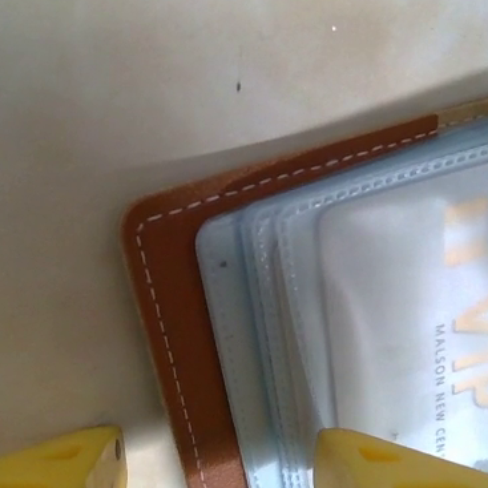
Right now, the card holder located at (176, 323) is 28 mm from the gripper tips.
